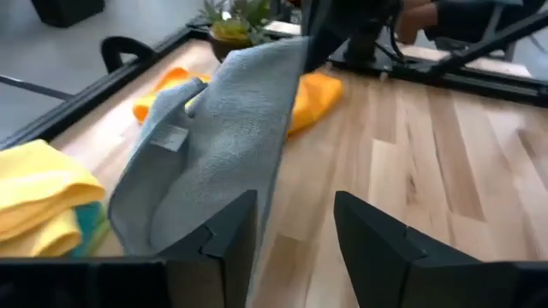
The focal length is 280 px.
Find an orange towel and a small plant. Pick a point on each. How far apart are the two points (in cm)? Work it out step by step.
Orange towel: pixel (320, 88), depth ≈ 45.7 cm
Small plant: pixel (238, 22), depth ≈ 48.1 cm
Gap in the image plane ≈ 18.4 cm
Depth gap = 48.1 − 45.7 = 2.4 cm
Straight-line distance = √(gap in the image plane² + depth gap²) = √(18.4² + 2.4²) = 18.6 cm
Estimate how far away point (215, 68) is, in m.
0.520
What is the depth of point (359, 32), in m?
0.511
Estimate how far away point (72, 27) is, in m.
2.659
